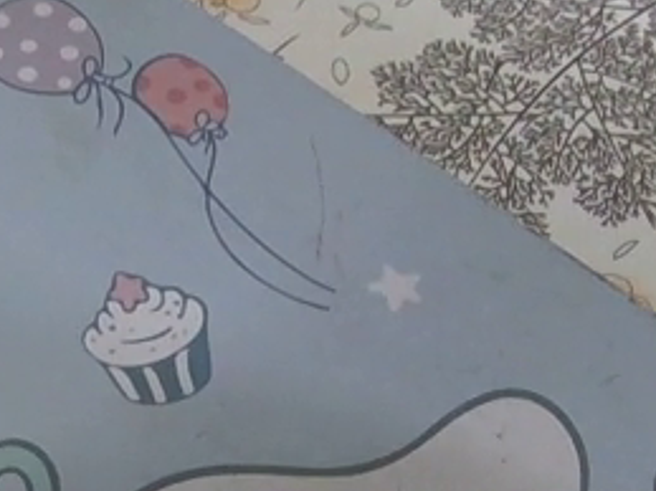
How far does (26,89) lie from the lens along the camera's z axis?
12.1 centimetres

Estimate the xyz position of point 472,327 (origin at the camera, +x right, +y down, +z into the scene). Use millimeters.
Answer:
(17, 10, 124)

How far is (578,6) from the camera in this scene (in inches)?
10.21

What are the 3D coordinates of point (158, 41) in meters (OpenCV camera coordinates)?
(-0.022, -0.026, 0.130)

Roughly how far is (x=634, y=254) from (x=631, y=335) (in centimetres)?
9.9

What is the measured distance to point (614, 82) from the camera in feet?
0.81

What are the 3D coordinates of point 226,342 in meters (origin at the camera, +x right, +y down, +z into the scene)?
(-0.012, 0.012, 0.116)

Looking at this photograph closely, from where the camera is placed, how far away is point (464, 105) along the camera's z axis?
236mm

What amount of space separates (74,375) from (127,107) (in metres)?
0.04

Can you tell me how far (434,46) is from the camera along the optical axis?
0.24 m

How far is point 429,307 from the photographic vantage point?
0.12 metres

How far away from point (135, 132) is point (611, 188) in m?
0.14

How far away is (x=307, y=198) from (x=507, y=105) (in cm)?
12.3

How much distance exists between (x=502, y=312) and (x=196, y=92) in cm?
4.8

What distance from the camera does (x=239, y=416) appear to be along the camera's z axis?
0.370 ft

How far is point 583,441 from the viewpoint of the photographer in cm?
12.0

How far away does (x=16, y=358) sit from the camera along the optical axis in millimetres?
109
